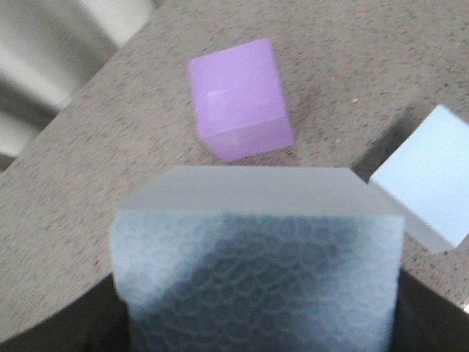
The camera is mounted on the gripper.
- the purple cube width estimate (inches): 2
